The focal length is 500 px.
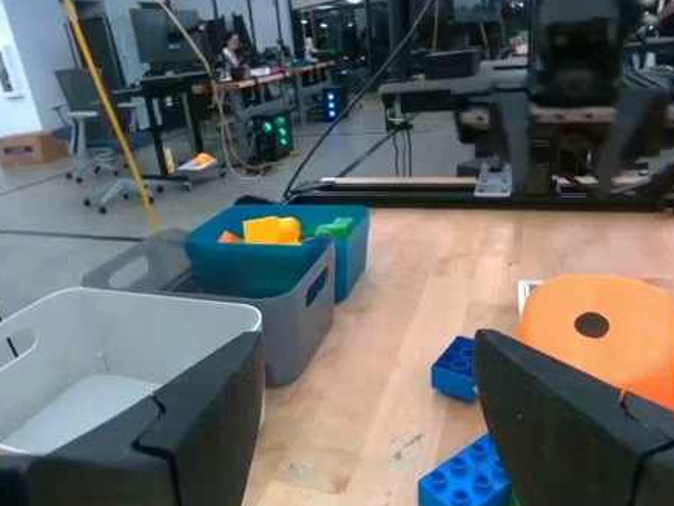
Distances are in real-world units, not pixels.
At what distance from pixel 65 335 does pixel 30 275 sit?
2.942 m

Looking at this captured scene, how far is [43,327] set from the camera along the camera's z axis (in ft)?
1.232

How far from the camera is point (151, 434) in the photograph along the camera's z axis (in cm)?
6.2

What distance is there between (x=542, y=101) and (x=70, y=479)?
1.358 feet

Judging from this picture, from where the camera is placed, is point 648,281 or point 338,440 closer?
point 338,440

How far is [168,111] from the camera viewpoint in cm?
475.1

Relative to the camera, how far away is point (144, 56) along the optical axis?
3512mm

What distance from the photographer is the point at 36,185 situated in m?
4.973

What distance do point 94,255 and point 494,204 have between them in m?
2.919

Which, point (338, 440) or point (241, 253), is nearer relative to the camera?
point (338, 440)

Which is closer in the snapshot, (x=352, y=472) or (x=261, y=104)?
(x=352, y=472)

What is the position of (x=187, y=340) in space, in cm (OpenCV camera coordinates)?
(-11.4, 6.6, 37.3)

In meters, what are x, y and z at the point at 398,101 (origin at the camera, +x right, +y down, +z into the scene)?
(0.141, -0.352, 1.169)

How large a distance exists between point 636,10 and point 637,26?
1.2 centimetres

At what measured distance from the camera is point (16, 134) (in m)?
5.776

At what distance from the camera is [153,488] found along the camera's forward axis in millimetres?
53

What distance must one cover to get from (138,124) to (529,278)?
15.820 feet

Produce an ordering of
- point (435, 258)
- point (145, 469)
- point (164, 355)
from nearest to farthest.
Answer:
point (145, 469)
point (164, 355)
point (435, 258)

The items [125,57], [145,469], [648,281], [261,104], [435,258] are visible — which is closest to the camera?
[145,469]

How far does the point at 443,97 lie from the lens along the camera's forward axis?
1.110 metres

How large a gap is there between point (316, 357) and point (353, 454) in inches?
4.55

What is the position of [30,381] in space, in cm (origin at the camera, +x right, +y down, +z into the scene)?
(-23.1, 9.7, 36.3)

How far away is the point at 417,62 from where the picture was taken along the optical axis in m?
1.180
